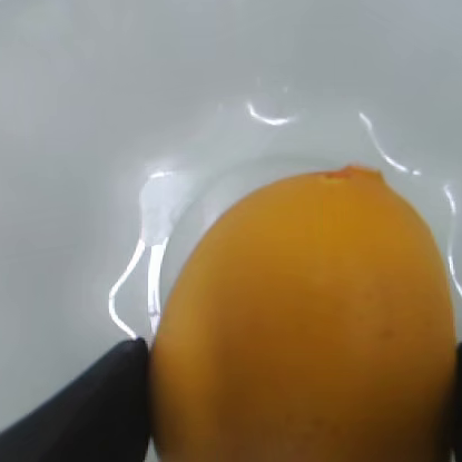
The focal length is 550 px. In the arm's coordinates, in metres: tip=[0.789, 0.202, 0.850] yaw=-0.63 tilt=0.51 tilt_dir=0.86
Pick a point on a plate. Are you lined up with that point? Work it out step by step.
Plate: at (92, 109)
Where the gripper would land: (299, 397)
Offset right in the image ≈ -0.057 m
Offset up in the image ≈ 0.075 m
Image right, in the arm's axes = (cos(yaw), sin(yaw)) = (cos(-0.63), sin(-0.63)) = (0.808, -0.589)
Image up, in the arm's axes = (-sin(yaw), cos(yaw)) = (0.589, 0.808)
Move = offset right × image right + offset up × image up = -0.057 × (0.808, -0.589) + 0.075 × (0.589, 0.808) = (-0.002, 0.094) m
Goal = tip + move = (0.789, 0.202) + (-0.002, 0.094) = (0.787, 0.296) m
Distance to move = √((-0.002)² + 0.094²) = 0.094 m
Lined up (within 0.02 m)? 0.094 ≥ 0.02, so no
